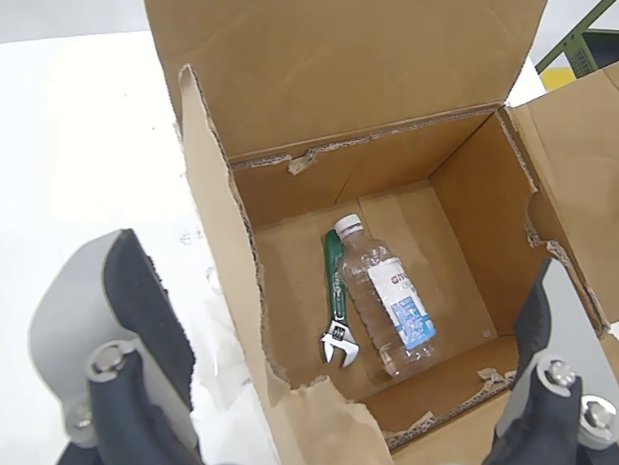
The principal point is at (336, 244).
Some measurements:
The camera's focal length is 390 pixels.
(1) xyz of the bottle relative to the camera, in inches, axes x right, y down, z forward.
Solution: (1.9, 2.5, 15.6)
